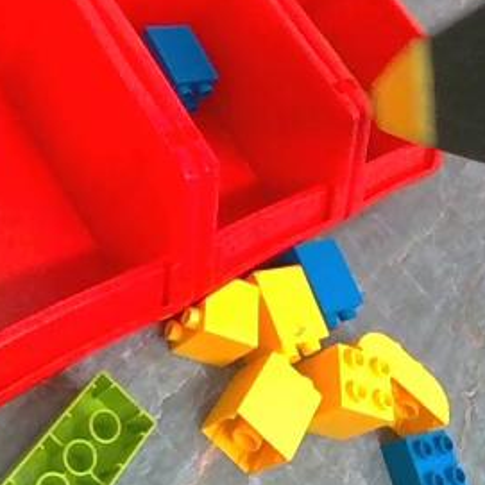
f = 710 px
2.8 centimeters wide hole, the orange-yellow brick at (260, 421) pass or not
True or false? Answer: false
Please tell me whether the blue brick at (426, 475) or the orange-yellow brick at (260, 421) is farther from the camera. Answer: the blue brick
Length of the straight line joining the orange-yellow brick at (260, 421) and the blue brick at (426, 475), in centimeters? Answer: 10.8 centimeters
